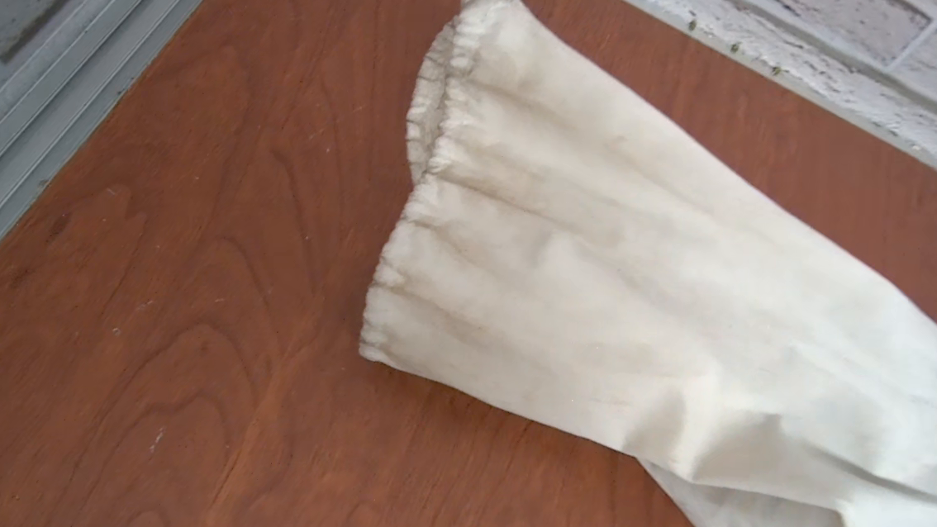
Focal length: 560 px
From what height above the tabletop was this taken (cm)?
The camera is at 26.0 centimeters.

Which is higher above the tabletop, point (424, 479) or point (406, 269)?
Point (406, 269) is higher.

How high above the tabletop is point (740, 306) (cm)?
Its height is 8.0 centimeters.

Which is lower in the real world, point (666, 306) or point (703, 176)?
Point (666, 306) is lower.

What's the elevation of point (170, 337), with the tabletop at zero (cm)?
Its height is 0.0 centimeters.

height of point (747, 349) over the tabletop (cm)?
It's 7.4 centimeters up.

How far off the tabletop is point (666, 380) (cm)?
Its height is 5.7 centimeters.

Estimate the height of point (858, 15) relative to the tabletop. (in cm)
It's 4.1 centimeters up.

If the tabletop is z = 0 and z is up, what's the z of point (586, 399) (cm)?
It's 4.2 centimeters up.

